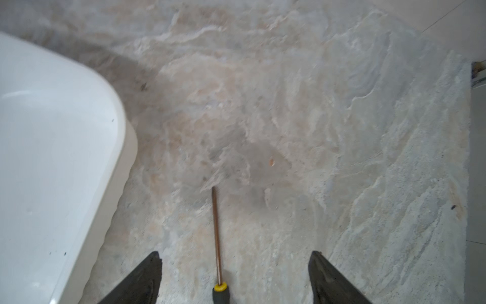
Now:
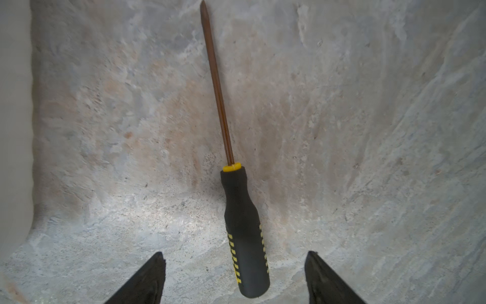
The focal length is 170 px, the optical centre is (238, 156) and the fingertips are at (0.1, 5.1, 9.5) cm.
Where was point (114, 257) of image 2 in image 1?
out of view
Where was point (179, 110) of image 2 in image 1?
[191, 242]
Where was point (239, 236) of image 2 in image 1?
out of view
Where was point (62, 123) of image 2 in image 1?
[115, 248]
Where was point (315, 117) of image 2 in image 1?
[276, 250]
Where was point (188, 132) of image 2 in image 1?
[194, 257]
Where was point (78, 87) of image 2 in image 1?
[132, 227]
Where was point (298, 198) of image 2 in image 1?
out of view
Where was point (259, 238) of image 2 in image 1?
out of view
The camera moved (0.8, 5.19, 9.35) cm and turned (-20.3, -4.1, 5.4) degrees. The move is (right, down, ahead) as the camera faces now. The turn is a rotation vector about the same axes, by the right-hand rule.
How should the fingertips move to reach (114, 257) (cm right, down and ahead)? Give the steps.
Match in image 1: out of view, so can't triangulate
Estimated depth ≈ 13.3 cm
Right of the camera ≈ -9.7 cm
Down from the camera ≈ 7.4 cm
Offset = (right, down, depth) - fingertips = (-9.7, 7.4, 13.3) - (0.1, 5.1, 9.5) = (-9.8, 2.3, 3.8) cm
Between the fingers? no
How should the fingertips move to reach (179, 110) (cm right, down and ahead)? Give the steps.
Match in image 1: (191, 242)
Lens distortion: small, but non-square pixels can throw off triangulation
Estimated depth ≈ 11.8 cm
Right of the camera ≈ -4.1 cm
Down from the camera ≈ -3.0 cm
Offset = (right, down, depth) - fingertips = (-4.1, -3.0, 11.8) - (0.1, 5.1, 9.5) = (-4.2, -8.1, 2.3) cm
Between the fingers? no
